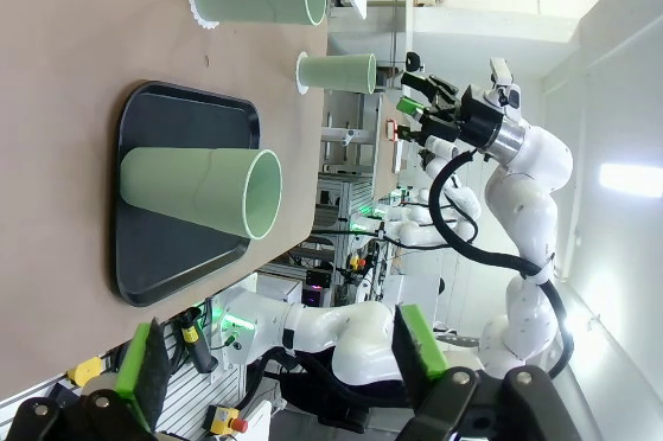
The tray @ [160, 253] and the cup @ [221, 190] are 8in apart.
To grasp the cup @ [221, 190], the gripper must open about 3in.
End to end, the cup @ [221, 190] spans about 7in.
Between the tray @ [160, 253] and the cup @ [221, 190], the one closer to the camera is the cup.
